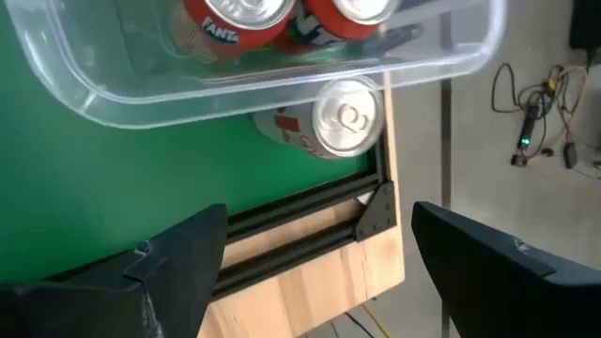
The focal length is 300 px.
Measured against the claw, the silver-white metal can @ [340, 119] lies right.
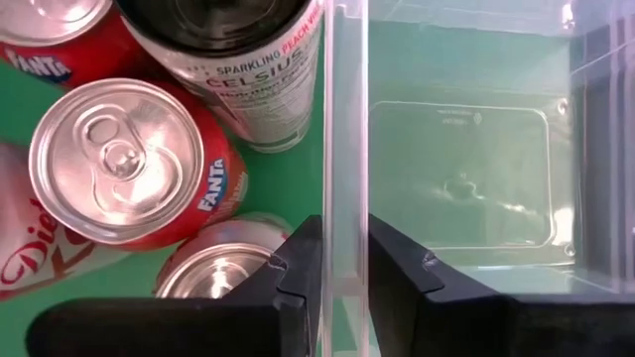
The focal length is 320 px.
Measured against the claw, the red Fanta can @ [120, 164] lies left.
